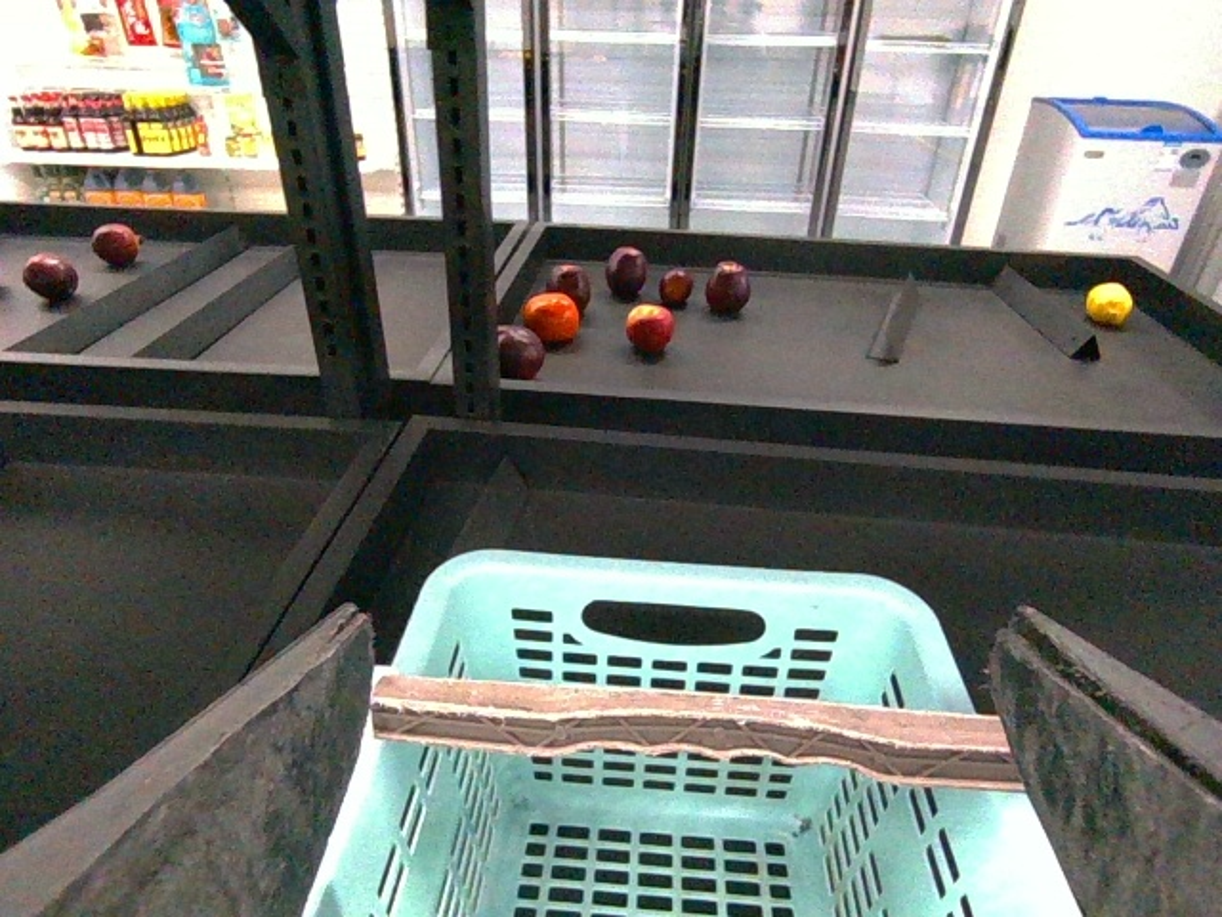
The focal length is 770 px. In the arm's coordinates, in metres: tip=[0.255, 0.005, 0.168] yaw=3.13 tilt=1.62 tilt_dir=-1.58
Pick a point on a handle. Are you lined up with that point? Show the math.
Handle: at (688, 726)
Where the gripper would land if it went straight down: below the picture
Error right in the picture ≈ 0.016 m
Error up in the picture ≈ 0.077 m
Picture right, in the arm's axes = (cos(yaw), sin(yaw)) = (cos(3.13), sin(3.13)) = (-1.000, 0.012)
Picture up, in the arm's axes = (-sin(yaw), cos(yaw)) = (-0.012, -1.000)
Move = error right * picture right + error up * picture up = 0.016 * (-1.000, 0.012) + 0.077 * (-0.012, -1.000) = (-0.017, -0.077) m
Target = tip + move = (0.255, 0.005) + (-0.017, -0.077) = (0.238, -0.072) m
Distance to move = sqrt((-0.017)^2 + (-0.077)^2) = 0.079 m
Lined up (within 0.02 m)? 0.079 >= 0.02, so no
